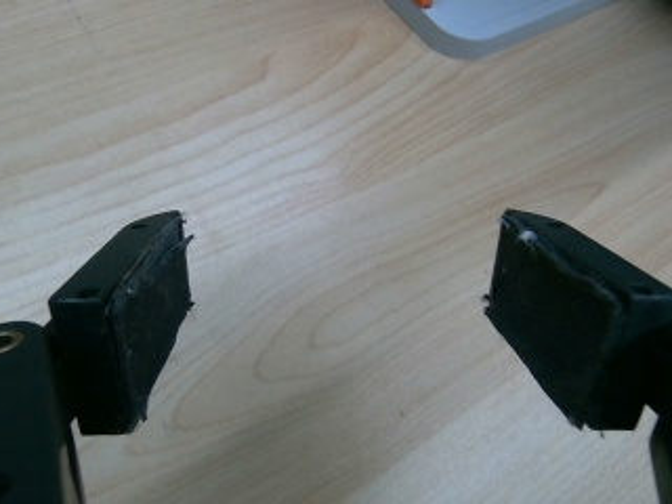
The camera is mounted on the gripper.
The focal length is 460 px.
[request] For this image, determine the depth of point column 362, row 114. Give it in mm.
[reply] 209 mm
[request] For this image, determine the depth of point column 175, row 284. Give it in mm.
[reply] 99 mm
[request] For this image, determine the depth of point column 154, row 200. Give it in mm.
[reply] 174 mm
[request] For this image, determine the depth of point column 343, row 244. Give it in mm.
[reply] 179 mm
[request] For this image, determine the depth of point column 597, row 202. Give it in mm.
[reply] 208 mm
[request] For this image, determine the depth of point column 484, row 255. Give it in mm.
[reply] 187 mm
